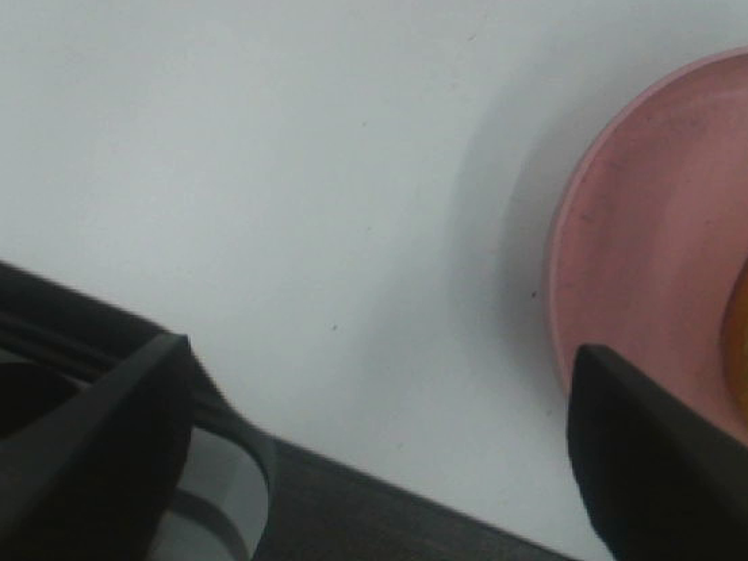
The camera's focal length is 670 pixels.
As far as I can tell, the round pink plate at column 633, row 264 is 26.6 centimeters from the camera.
